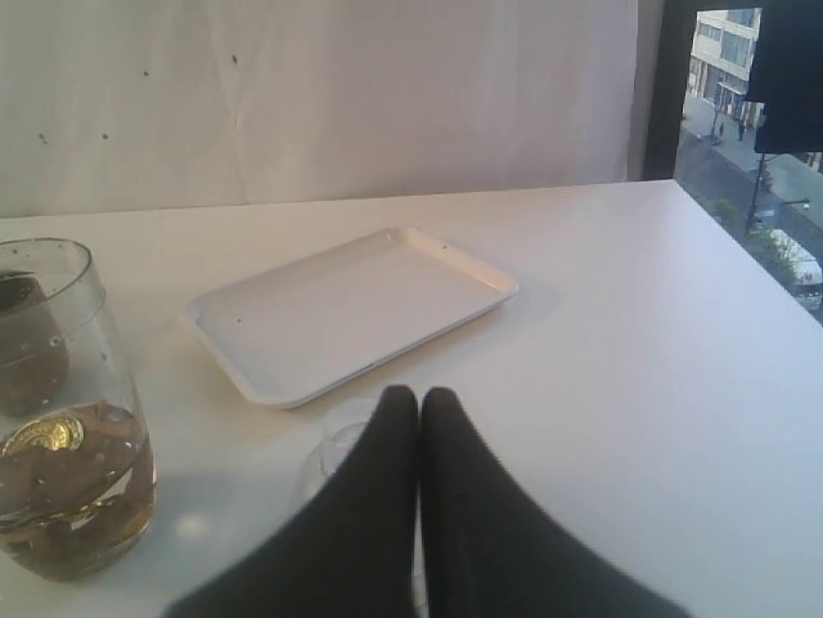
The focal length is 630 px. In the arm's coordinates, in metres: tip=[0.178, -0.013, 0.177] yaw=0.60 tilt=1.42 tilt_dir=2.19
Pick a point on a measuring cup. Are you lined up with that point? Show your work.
Measuring cup: pixel (58, 411)
Spot straight below the gripper: below the image
Gap right in the image ≈ -0.157 m
Gap up in the image ≈ 0.122 m
Image right, in the arm's axes = (cos(yaw), sin(yaw)) = (cos(0.60), sin(0.60)) = (0.825, 0.565)
Image up, in the arm's axes = (-sin(yaw), cos(yaw)) = (-0.565, 0.825)
Move = gap right × image right + gap up × image up = -0.157 × (0.825, 0.565) + 0.122 × (-0.565, 0.825) = (-0.198, 0.012) m
New position = tip + move = (0.178, -0.013) + (-0.198, 0.012) = (-0.020, -0.001) m
Distance to move = √((-0.198)² + 0.012²) = 0.198 m
Lined up (within 0.02 m)? 0.198 ≥ 0.02, so no
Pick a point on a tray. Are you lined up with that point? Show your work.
Tray: pixel (346, 310)
Spot straight below the gripper: below the image
Gap right in the image ≈ -0.068 m
Gap up in the image ≈ 0.354 m
Image right, in the arm's axes = (cos(yaw), sin(yaw)) = (cos(0.60), sin(0.60)) = (0.825, 0.565)
Image up, in the arm's axes = (-sin(yaw), cos(yaw)) = (-0.565, 0.825)
Move = gap right × image right + gap up × image up = -0.068 × (0.825, 0.565) + 0.354 × (-0.565, 0.825) = (-0.256, 0.254) m
New position = tip + move = (0.178, -0.013) + (-0.256, 0.254) = (-0.078, 0.241) m
Distance to move = √((-0.256)² + 0.254²) = 0.361 m
Lined up (within 0.02 m)? 0.361 ≥ 0.02, so no
